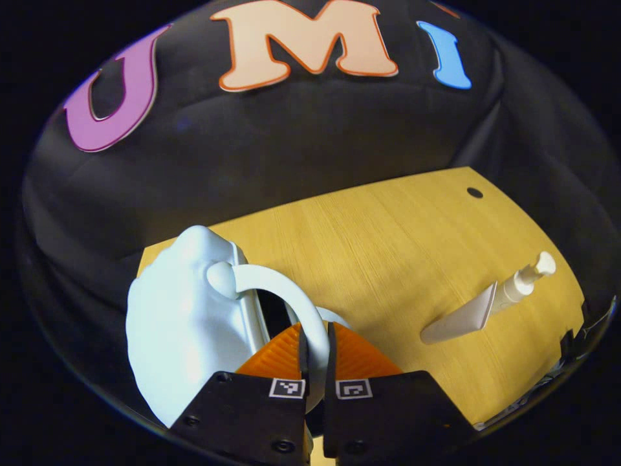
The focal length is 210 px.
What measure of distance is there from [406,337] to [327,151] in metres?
0.429

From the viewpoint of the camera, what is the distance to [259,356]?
87 mm

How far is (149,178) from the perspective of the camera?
12.86 inches

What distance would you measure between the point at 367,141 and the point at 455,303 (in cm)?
42.1

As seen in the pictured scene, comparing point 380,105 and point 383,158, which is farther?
point 383,158

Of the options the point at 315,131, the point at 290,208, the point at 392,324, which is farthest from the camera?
the point at 290,208

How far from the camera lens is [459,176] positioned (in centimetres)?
51.9

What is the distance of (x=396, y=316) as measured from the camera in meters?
0.282

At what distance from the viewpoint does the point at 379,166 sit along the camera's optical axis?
1.604 ft

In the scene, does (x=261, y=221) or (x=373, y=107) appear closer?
(x=373, y=107)

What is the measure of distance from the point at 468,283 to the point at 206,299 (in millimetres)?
403

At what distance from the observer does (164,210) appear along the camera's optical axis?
0.402 metres

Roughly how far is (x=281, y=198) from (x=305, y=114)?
0.753 feet

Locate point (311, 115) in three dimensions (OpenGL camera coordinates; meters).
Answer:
(-0.002, 0.255, -0.338)

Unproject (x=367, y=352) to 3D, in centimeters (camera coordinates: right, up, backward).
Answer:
(2.9, -7.2, -9.0)

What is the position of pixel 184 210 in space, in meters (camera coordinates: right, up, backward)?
(-0.299, 0.062, -0.425)

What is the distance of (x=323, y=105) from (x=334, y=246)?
318 mm

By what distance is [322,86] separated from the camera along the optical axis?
0.290 m

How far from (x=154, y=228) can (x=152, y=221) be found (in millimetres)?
27

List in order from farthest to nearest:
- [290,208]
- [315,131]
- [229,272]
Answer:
[290,208] > [315,131] > [229,272]

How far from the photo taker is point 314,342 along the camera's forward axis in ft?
0.347

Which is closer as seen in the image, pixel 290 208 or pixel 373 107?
pixel 373 107

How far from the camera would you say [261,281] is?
0.133 m
